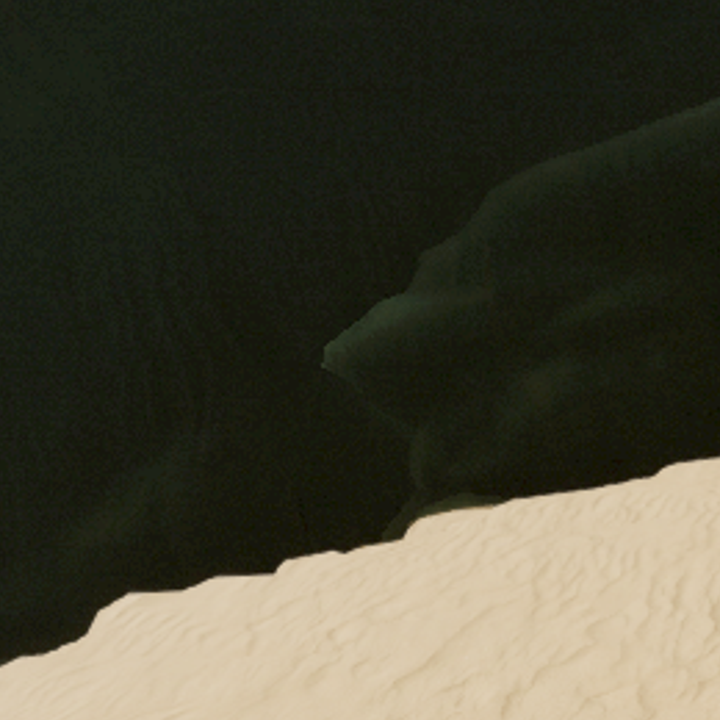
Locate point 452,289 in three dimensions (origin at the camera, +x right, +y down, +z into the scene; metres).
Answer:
(2.08, -1.57, 19.11)

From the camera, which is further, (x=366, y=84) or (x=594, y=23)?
(x=366, y=84)

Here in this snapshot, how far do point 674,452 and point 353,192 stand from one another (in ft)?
37.8

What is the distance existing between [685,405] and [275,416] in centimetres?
1178

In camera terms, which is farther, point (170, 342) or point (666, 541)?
point (170, 342)

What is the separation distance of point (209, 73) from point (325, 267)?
5974 millimetres

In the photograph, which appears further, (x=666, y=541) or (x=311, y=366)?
(x=311, y=366)

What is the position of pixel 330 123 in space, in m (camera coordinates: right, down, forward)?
(-0.67, -6.11, 22.61)

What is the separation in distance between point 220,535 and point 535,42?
48.6ft

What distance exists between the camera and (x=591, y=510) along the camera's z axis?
1125 cm

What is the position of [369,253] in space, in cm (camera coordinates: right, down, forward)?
(33, -280, 2284)

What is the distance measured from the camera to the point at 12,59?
2338 cm

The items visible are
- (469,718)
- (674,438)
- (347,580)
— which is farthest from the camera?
(674,438)

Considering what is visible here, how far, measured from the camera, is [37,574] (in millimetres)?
25167

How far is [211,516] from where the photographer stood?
75.2ft

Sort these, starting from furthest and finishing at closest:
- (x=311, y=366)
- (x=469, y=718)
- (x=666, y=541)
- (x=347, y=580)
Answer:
(x=311, y=366), (x=347, y=580), (x=666, y=541), (x=469, y=718)

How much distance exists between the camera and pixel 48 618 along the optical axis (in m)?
24.8

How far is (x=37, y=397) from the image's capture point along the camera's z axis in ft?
85.9

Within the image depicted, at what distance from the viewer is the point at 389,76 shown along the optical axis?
74.1 ft

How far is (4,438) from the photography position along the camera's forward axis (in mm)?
26555

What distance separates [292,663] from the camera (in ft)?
31.7

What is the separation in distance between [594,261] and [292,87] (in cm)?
984

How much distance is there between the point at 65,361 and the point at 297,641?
17856 millimetres
